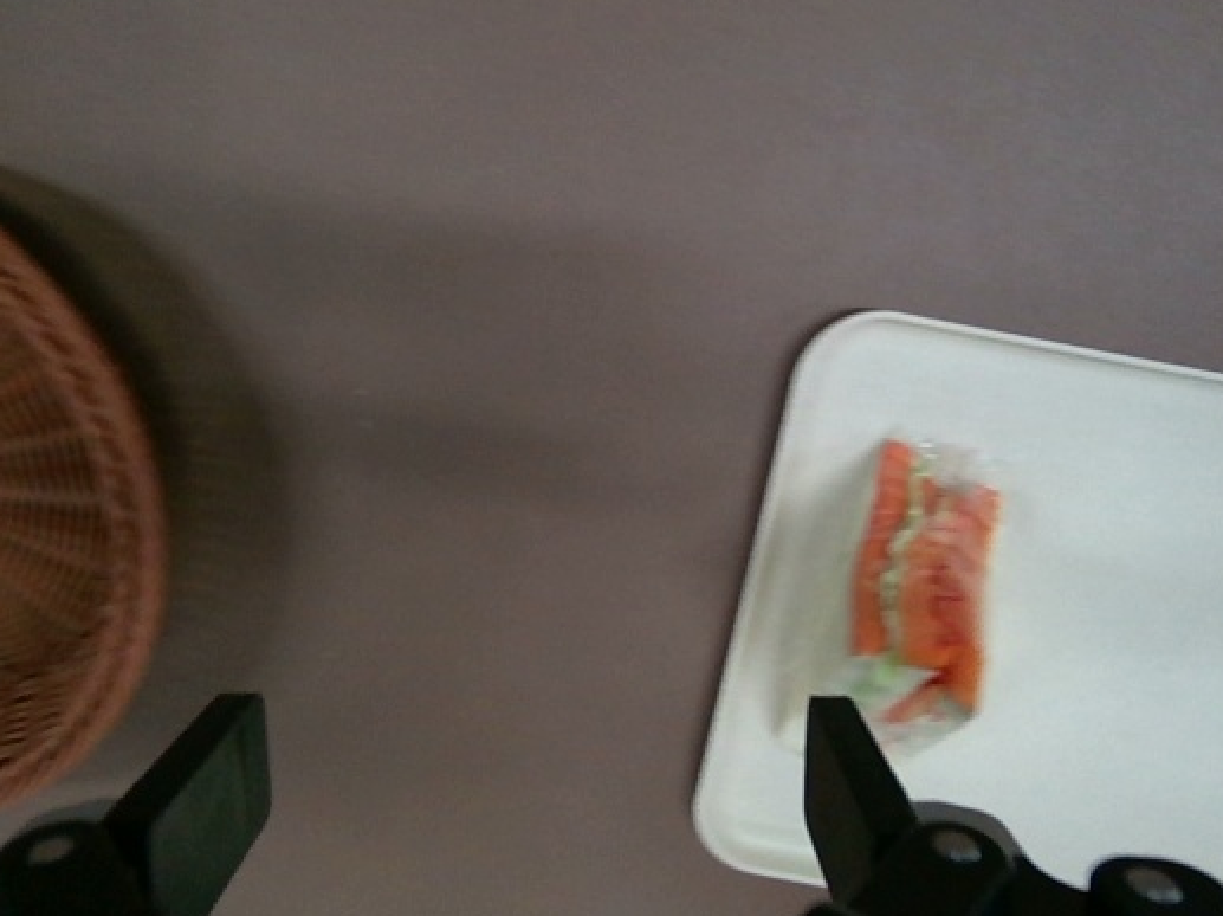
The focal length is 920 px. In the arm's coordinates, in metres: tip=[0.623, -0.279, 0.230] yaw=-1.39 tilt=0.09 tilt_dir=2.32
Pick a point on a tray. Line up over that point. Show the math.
Tray: pixel (1174, 519)
Going straight down, the gripper lands at: (620, 421)
Offset right in the picture ≈ 0.231 m
Offset up in the picture ≈ -0.040 m
Picture right, in the arm's axes = (cos(yaw), sin(yaw)) = (cos(-1.39), sin(-1.39)) = (0.180, -0.984)
Picture up, in the arm's axes = (-sin(yaw), cos(yaw)) = (0.984, 0.180)
Move = offset right · picture right + offset up · picture up = 0.231 · (0.180, -0.984) + (-0.040) · (0.984, 0.180) = (0.002, -0.235) m
Target = tip + move = (0.623, -0.279) + (0.002, -0.235) = (0.625, -0.514) m
Distance to move = √(0.002² + (-0.235)²) = 0.235 m
Lined up to begin with (within 0.02 m)? 0.235 ≥ 0.02, so no
